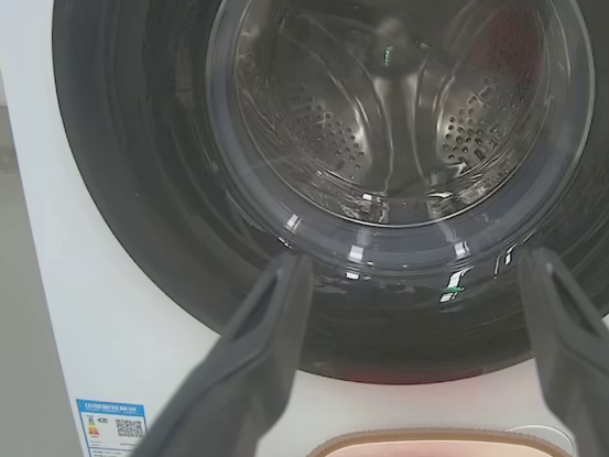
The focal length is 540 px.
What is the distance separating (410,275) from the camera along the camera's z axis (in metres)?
0.456

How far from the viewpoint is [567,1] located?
331 millimetres

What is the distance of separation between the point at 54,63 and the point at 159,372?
0.975 feet

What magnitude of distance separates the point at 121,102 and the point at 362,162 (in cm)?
18.6

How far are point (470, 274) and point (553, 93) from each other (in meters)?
0.164

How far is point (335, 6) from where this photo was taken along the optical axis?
38.1 centimetres

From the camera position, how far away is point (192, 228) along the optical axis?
0.435 metres

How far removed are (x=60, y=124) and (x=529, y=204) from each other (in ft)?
1.238

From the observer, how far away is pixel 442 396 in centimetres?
52.6

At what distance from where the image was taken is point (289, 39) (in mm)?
404

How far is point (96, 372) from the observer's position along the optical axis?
0.560 meters

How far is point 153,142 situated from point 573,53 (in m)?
0.311

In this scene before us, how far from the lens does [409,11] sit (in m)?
0.374

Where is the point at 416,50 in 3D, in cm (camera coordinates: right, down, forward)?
(8.4, -13.5, 39.1)

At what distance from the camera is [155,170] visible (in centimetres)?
41.6

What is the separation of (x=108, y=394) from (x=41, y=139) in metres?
0.261

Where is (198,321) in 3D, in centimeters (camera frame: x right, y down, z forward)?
(-9.0, 8.2, 51.5)

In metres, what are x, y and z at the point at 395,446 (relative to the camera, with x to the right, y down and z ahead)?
(0.088, 0.208, 0.523)
